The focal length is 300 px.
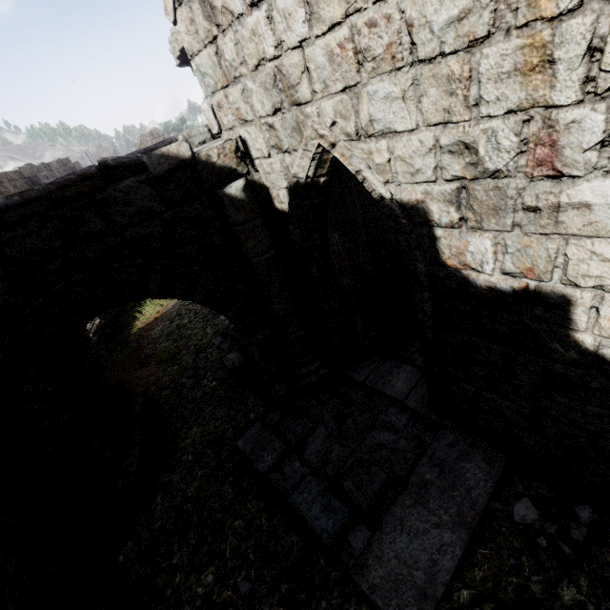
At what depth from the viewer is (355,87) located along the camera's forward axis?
2.56m

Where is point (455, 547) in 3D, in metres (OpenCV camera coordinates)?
(1.66, 2.69, 3.38)

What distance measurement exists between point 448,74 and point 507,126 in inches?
20.9

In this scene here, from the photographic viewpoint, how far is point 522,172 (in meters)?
2.10

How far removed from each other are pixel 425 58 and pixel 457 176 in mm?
841

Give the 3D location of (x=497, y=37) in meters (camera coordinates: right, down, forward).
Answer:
(1.13, -1.58, 1.80)

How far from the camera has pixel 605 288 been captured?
2.16 meters

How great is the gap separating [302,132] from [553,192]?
2.34m

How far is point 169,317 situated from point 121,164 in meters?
9.41

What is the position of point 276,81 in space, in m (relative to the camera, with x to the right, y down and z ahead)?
(-0.29, -2.27, 3.09)

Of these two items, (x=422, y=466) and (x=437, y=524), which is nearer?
(x=437, y=524)

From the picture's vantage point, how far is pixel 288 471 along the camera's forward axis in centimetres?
470

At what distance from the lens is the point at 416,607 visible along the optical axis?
3109 millimetres

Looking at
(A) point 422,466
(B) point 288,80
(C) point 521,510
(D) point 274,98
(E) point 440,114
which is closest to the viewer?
(E) point 440,114

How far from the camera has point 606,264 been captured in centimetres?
207

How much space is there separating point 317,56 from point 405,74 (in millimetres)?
866

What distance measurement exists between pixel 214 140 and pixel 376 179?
11.4ft

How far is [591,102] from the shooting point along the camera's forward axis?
1690 mm

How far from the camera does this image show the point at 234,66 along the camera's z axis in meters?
3.37

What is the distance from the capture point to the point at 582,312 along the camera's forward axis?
2354 millimetres

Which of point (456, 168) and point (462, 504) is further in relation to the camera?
point (462, 504)

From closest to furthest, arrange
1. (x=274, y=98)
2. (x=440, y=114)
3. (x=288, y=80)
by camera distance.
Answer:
(x=440, y=114)
(x=288, y=80)
(x=274, y=98)

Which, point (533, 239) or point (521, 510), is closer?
point (533, 239)
